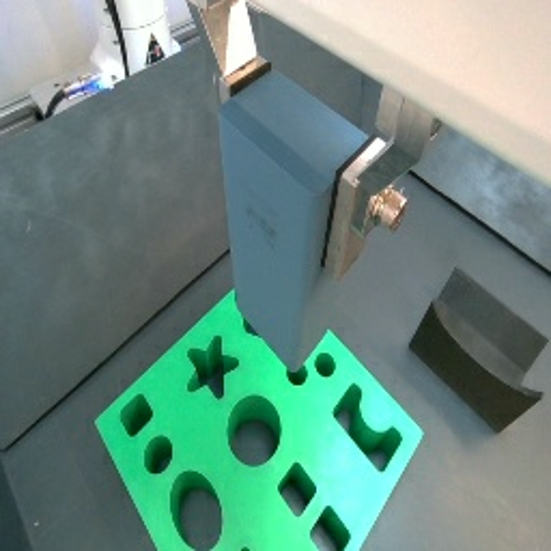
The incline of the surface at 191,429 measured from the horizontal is 1°.
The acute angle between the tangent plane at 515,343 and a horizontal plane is 52°.
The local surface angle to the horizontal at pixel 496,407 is 90°.
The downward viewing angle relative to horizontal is 51°.
